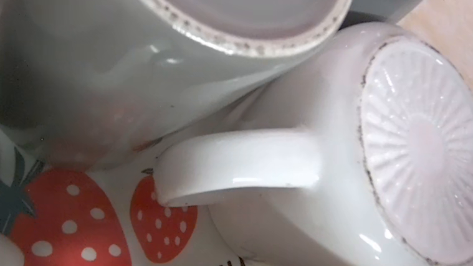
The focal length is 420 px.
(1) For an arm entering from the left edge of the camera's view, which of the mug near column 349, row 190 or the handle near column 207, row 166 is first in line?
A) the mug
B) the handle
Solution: B
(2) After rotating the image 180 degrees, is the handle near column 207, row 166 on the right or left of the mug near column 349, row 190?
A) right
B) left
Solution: A
